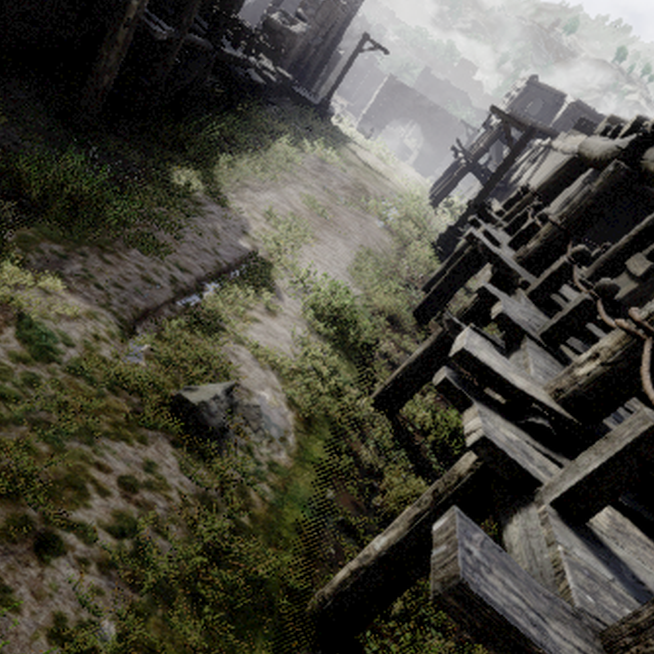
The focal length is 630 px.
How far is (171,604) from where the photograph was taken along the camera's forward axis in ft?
15.0

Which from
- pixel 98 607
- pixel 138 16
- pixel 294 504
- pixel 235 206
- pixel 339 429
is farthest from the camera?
pixel 235 206

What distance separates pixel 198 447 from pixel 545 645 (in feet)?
14.5

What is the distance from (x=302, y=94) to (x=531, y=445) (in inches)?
1233

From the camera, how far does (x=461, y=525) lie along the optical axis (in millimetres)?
2492

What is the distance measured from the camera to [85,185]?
838cm

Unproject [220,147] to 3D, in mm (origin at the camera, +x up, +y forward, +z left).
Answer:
(4769, 16153, 2845)

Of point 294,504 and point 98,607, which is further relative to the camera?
point 294,504

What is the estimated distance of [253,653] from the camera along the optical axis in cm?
474

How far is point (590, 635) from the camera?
246 centimetres

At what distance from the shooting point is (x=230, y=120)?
17.6m

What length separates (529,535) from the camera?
327 cm

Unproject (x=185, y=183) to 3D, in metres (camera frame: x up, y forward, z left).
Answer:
(2.67, 11.23, 2.63)

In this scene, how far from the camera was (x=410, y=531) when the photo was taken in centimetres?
508

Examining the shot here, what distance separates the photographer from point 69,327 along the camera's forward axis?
250 inches

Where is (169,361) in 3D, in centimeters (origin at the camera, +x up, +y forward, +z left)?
(-37, 691, 177)

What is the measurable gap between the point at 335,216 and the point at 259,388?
9844 millimetres

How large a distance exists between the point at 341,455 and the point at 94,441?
3478 millimetres

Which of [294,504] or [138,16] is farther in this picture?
[138,16]

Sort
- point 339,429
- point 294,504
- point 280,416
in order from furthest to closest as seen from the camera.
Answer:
point 339,429
point 280,416
point 294,504

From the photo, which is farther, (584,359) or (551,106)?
(551,106)

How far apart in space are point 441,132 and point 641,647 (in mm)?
52359

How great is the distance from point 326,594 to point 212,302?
173 inches
